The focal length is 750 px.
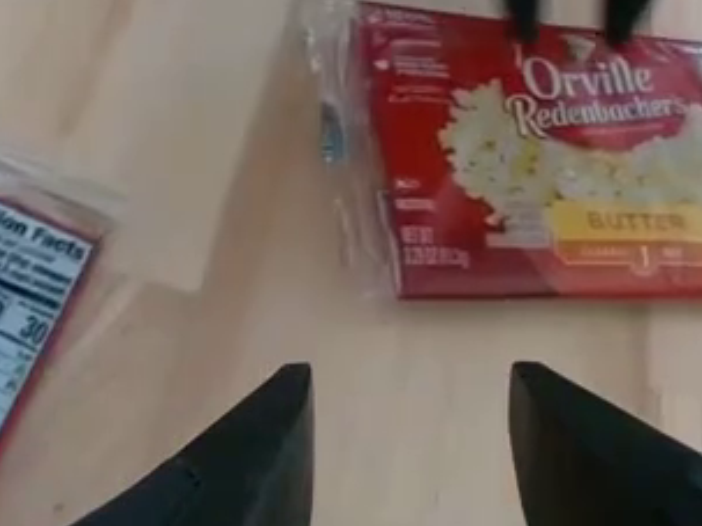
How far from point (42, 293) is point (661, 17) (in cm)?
25.9

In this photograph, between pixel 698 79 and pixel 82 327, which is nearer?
pixel 82 327

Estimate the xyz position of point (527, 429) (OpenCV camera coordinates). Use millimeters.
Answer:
(23, 22, 97)

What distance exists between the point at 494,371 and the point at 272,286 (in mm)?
69

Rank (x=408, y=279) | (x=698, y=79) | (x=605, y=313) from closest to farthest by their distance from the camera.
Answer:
(x=408, y=279) < (x=605, y=313) < (x=698, y=79)

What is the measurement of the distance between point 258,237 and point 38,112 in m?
0.07

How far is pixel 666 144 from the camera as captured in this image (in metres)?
0.25

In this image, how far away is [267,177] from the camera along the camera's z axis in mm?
223

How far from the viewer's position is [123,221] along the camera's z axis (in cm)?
20.4

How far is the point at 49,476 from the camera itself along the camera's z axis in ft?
0.57

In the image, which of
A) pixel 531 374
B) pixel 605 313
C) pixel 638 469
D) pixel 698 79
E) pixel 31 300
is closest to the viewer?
pixel 638 469

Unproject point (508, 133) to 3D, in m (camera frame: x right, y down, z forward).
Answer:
(0.049, -0.040, 0.234)

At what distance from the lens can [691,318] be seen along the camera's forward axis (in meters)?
0.25

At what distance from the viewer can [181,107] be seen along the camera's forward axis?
0.22 metres

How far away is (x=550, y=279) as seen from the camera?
0.727ft

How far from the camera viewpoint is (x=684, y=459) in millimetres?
75

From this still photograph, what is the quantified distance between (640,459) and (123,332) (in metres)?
0.15

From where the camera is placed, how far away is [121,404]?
0.609ft

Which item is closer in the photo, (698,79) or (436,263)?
(436,263)

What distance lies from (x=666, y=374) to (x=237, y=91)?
0.526ft

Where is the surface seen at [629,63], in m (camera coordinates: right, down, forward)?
(0.096, -0.069, 0.258)

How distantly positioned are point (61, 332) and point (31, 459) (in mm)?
32
